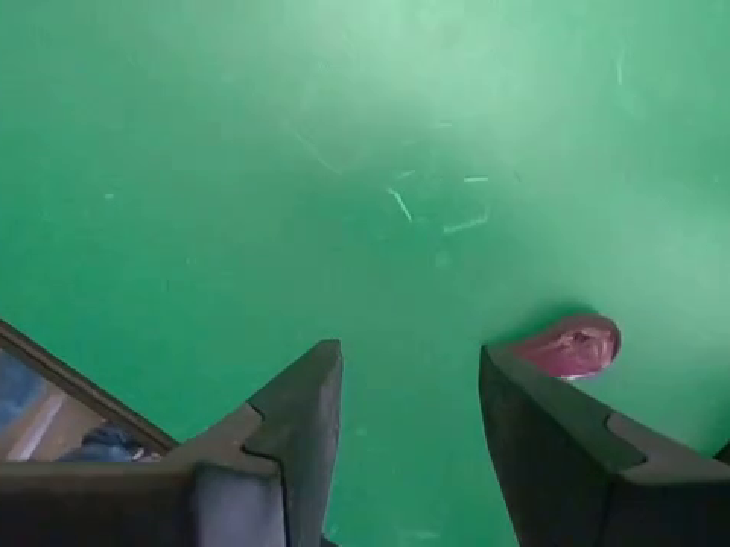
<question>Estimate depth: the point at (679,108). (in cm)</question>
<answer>19.9 cm.</answer>
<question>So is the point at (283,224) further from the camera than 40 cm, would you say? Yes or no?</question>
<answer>No.</answer>
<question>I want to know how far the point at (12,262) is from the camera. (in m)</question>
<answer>0.249 m.</answer>
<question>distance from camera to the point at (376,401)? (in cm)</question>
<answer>24.8 cm.</answer>
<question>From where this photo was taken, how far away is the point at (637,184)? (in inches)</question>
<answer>8.2 in.</answer>
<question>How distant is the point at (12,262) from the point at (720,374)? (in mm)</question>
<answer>349 mm.</answer>
